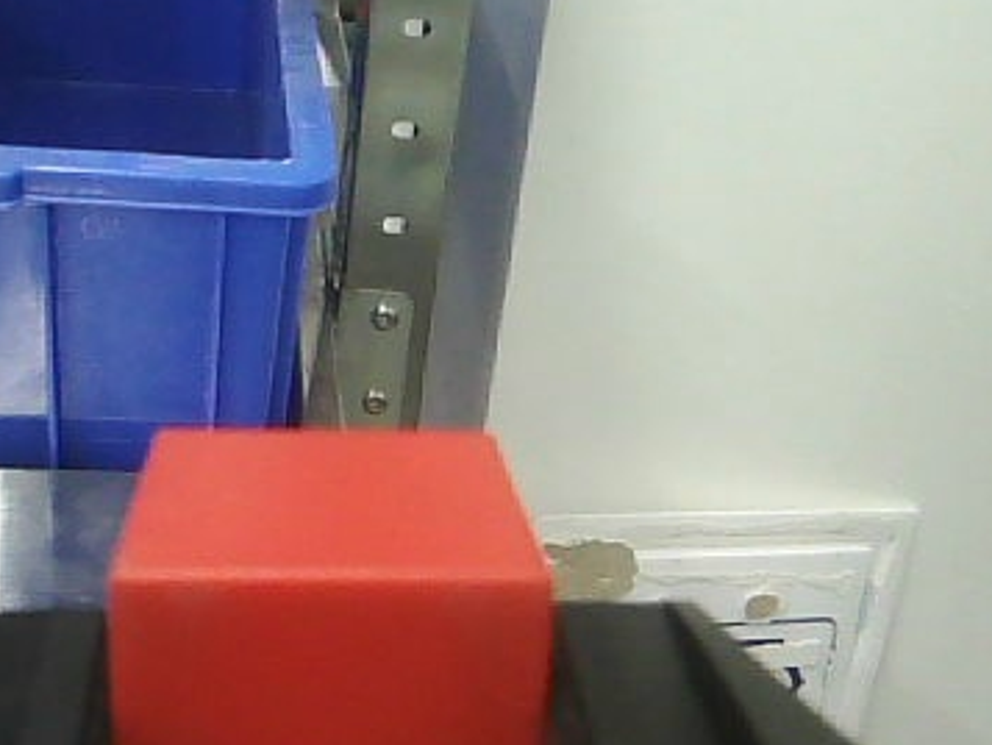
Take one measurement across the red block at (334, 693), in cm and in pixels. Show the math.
Actual size ≈ 3.3 cm
Endpoints: (112, 693), (546, 693)
Size in pixels = 546 - 112 = 434 px
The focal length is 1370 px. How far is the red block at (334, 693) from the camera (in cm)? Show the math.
Distance = focal length * actual size / size in pixels = 1370 * 3.3 / 434 = 10.4 cm
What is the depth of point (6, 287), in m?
0.529
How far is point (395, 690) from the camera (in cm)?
10.6
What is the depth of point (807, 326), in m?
0.823
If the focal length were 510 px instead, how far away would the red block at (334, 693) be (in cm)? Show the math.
Distance = focal length * actual size / size in pixels = 510 * 3.3 / 434 = 3.9 cm
